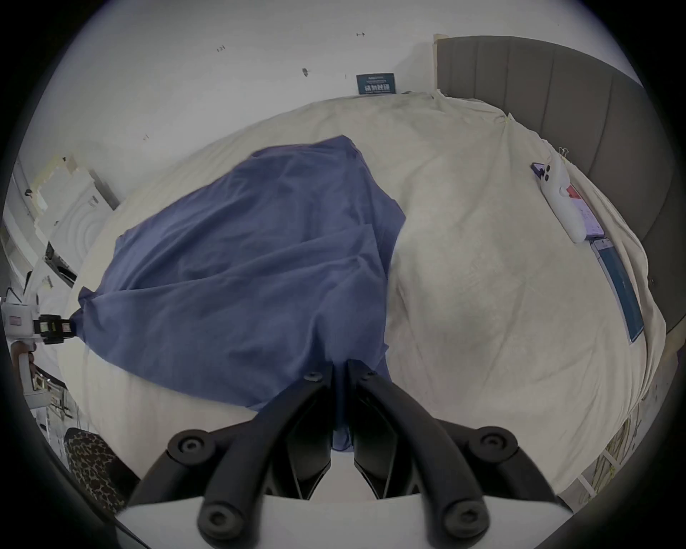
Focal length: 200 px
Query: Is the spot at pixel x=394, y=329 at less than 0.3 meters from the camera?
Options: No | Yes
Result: Yes
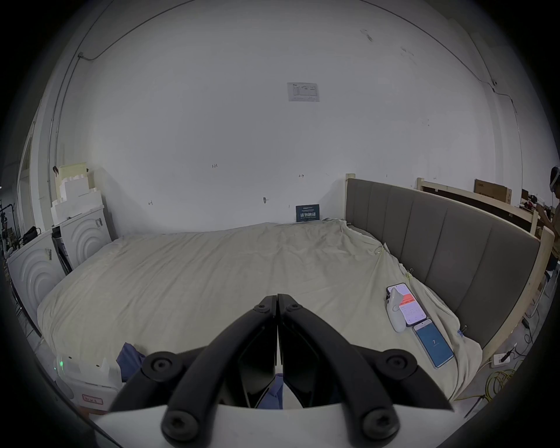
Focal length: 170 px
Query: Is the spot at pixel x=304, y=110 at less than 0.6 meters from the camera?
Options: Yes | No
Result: No
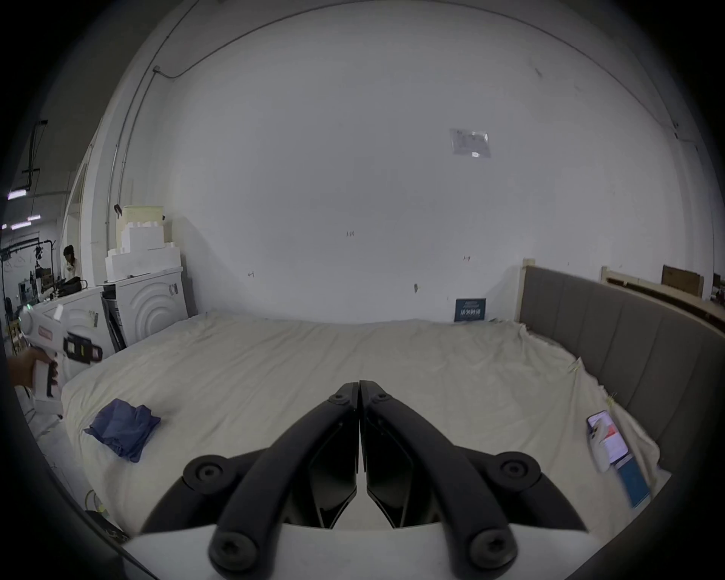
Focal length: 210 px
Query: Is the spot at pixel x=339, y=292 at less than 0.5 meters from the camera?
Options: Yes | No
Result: No
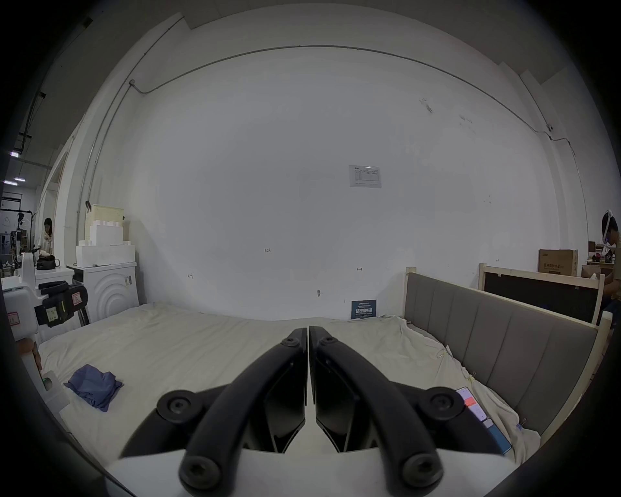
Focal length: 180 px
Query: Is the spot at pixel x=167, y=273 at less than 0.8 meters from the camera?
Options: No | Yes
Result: No
